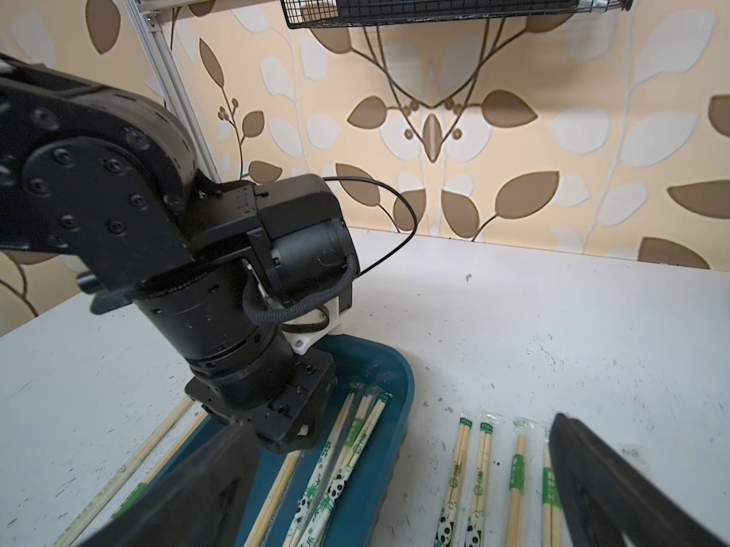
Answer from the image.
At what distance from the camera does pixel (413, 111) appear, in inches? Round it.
21 inches
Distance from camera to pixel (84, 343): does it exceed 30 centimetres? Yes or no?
Yes
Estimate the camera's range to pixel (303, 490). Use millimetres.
283 millimetres
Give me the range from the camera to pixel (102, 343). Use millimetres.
508 millimetres
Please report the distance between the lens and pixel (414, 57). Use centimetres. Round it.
48 centimetres
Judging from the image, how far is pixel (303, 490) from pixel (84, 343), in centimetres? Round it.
44 centimetres
